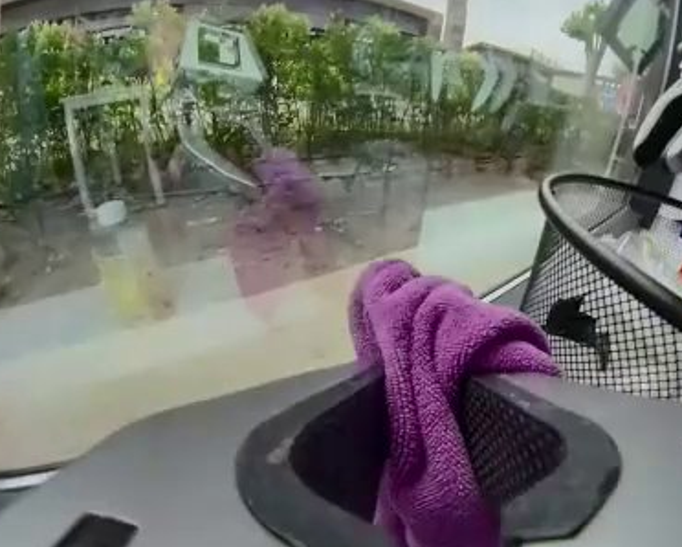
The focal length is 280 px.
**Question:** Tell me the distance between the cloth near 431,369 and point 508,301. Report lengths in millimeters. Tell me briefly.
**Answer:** Around 325 mm, point to point.

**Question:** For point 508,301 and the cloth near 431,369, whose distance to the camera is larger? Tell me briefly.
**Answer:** Point 508,301, I'd say.

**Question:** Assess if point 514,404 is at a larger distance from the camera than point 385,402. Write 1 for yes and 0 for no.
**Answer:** 0

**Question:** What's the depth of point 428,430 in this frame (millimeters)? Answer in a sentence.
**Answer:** I'd say 94 mm.

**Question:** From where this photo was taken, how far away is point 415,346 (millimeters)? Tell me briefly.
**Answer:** 102 mm from the camera.

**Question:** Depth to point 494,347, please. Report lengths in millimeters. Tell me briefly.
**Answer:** Around 93 mm.

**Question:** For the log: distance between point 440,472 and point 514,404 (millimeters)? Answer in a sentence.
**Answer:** The distance is about 42 mm.

